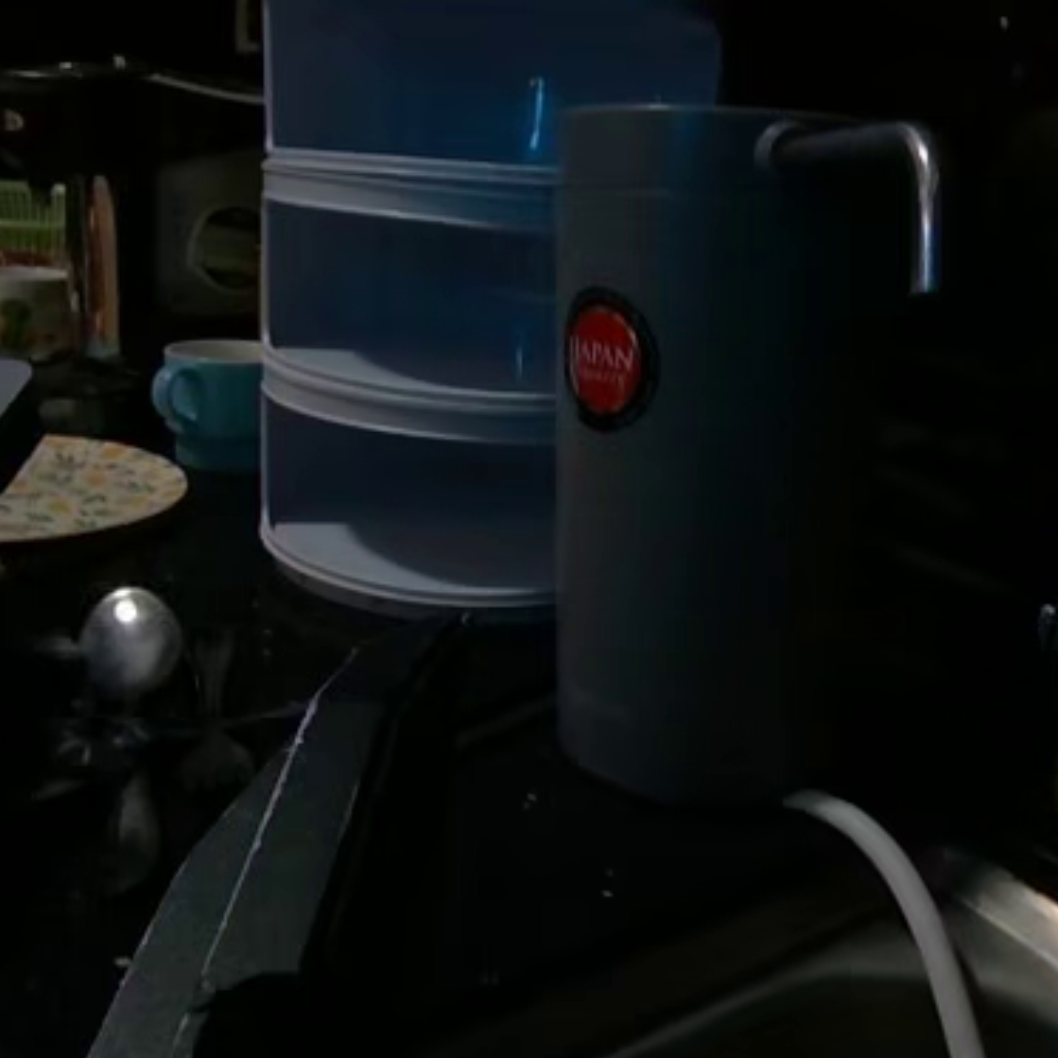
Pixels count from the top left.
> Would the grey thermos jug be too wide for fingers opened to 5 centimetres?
yes
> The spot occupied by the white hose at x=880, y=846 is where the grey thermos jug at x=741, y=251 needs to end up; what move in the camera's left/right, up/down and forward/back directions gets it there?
right 5.0 centimetres, down 19.8 centimetres, forward 3.3 centimetres
